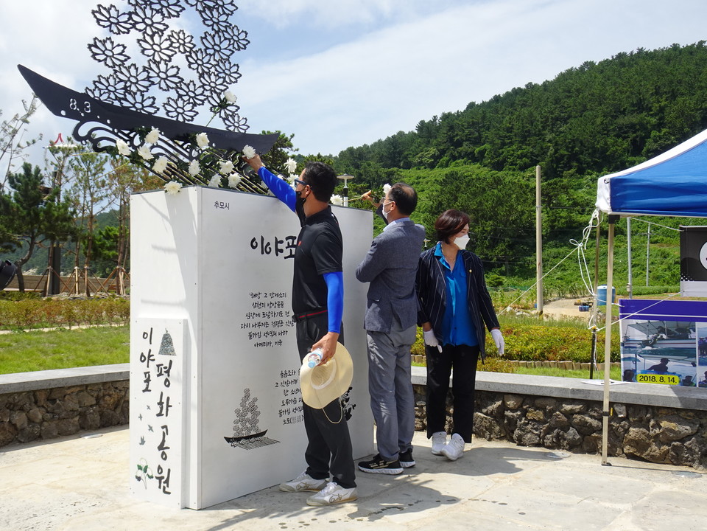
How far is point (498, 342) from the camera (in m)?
4.620
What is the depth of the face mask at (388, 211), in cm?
442.0
